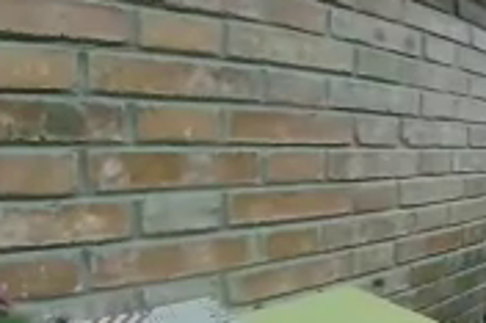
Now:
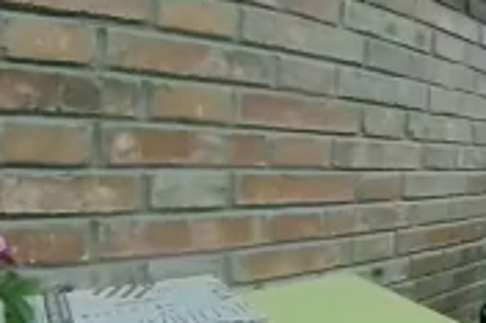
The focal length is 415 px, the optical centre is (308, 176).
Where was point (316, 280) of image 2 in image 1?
[315, 295]
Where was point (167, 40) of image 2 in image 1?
[150, 60]
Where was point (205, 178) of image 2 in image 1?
[197, 199]
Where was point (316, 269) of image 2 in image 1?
[315, 284]
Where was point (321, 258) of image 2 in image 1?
[320, 272]
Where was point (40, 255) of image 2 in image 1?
[31, 288]
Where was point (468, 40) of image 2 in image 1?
[458, 41]
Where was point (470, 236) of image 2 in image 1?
[470, 239]
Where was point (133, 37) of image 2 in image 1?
[116, 59]
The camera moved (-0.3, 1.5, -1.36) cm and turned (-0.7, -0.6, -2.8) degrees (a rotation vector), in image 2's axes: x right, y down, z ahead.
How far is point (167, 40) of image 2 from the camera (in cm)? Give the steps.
Match in image 1: (150, 60)
Lens distortion: too large to triangulate
Estimated depth ≈ 49.8 cm
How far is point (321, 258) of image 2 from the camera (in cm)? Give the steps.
Match in image 1: (320, 272)
Lens distortion: small
Without the rotation = (320, 272) rotated by (0.7, 0.6, 2.8) degrees = (320, 267)
Shift in y = 267 − 258 = 9 px, too small to triangulate
Estimated depth ≈ 70.1 cm
